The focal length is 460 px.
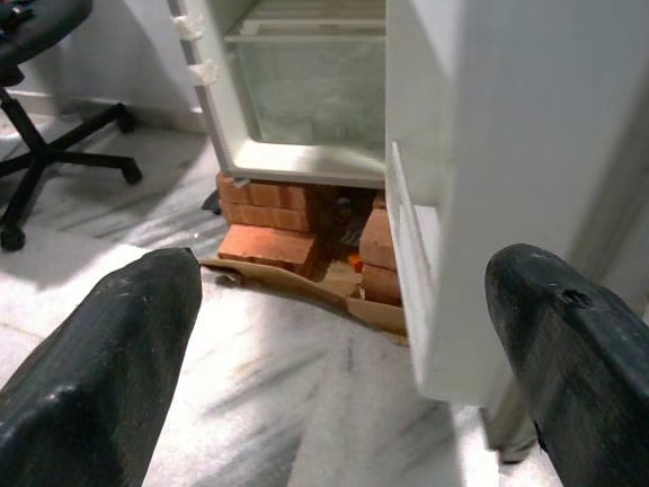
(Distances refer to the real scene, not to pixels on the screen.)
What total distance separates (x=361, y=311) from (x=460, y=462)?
314mm

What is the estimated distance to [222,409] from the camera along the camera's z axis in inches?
32.76

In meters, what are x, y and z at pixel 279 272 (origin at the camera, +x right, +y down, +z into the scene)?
(-0.093, 0.061, 0.952)

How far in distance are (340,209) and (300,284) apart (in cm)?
25.8

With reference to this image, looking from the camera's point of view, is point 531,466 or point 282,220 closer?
point 531,466

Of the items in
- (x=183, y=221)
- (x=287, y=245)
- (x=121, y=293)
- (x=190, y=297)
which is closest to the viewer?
(x=121, y=293)

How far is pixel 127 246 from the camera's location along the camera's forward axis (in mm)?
1151

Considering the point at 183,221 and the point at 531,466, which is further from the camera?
the point at 183,221

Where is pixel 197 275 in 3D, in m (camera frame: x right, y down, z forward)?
(-0.029, 0.008, 0.105)

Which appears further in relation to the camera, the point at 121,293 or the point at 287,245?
the point at 287,245

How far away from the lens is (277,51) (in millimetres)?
815

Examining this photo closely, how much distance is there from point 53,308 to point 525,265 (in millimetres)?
1166

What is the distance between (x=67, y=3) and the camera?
1.072 meters

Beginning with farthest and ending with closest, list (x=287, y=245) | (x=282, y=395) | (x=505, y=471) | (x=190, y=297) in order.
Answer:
1. (x=287, y=245)
2. (x=282, y=395)
3. (x=505, y=471)
4. (x=190, y=297)

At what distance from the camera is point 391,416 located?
793 millimetres

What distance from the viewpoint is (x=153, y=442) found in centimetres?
7.8

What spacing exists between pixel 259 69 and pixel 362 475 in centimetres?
73.2

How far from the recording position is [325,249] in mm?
1049

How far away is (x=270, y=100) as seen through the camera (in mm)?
893

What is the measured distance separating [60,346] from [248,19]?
0.852 metres

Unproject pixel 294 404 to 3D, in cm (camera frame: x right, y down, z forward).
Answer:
(-5.5, 29.3, 82.6)

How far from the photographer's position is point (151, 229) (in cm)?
118.5

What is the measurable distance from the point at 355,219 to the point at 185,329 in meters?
1.028
